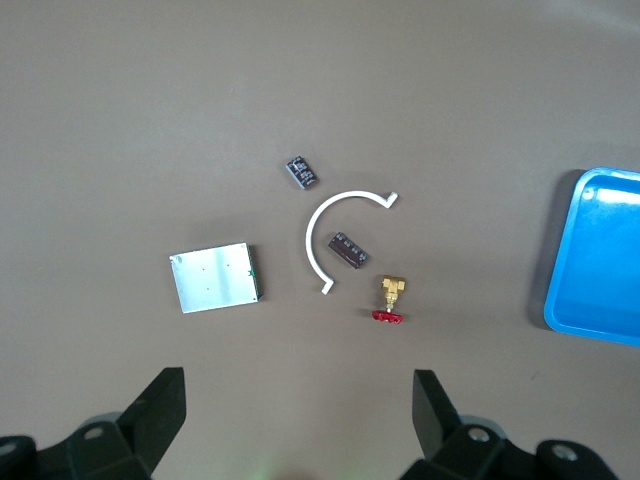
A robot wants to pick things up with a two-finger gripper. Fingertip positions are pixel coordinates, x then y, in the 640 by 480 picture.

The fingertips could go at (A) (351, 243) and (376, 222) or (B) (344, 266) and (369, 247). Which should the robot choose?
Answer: B

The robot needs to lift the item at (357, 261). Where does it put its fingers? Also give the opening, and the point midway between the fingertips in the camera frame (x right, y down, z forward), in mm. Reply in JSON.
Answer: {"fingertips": [[337, 260], [358, 238]], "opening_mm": 51, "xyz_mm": [41, 9, 644]}

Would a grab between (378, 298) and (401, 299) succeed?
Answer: Yes

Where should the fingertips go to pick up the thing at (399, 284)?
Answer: [[376, 294], [400, 299]]

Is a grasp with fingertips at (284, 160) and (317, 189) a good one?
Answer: Yes

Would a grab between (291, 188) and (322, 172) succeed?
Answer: Yes

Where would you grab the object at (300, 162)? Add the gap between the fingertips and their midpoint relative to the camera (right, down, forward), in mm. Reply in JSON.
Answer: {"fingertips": [[290, 181], [314, 164]], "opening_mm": 48, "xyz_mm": [-34, -116, 633]}

